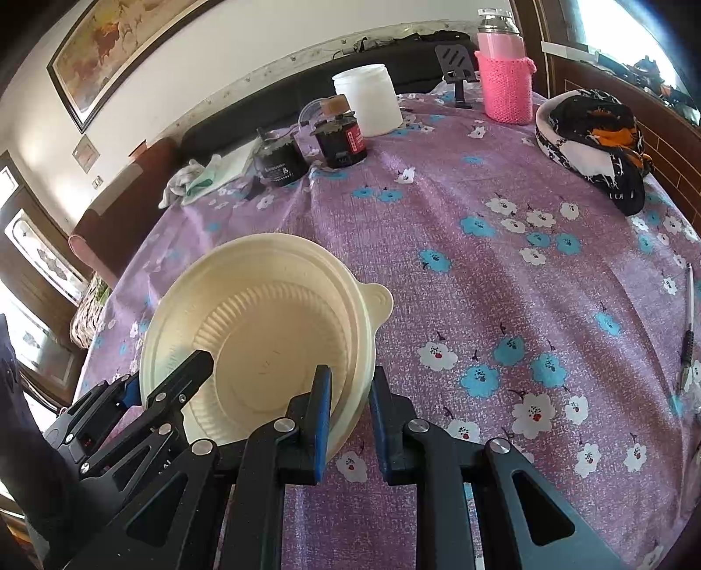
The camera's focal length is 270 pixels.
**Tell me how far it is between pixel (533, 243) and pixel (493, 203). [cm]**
5.5 cm

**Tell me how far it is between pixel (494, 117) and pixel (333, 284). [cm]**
37.1 cm

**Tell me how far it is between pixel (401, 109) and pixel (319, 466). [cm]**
51.8 cm

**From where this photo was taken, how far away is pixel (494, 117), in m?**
0.280 m

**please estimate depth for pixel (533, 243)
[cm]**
16.4 cm

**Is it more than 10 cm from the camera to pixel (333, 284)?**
yes

